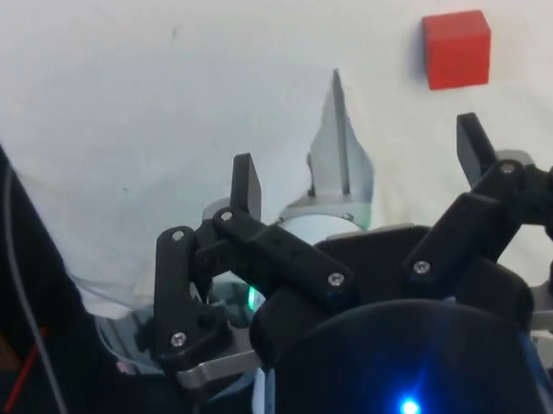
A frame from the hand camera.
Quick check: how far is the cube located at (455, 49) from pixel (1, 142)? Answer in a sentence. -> My estimate is 19.4 inches.
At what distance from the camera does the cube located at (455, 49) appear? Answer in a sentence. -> It's roughly 19.1 inches from the lens.
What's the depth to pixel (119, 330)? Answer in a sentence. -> The depth is 34.5 inches.
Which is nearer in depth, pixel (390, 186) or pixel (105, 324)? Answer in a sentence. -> Pixel (390, 186) is the nearer one.
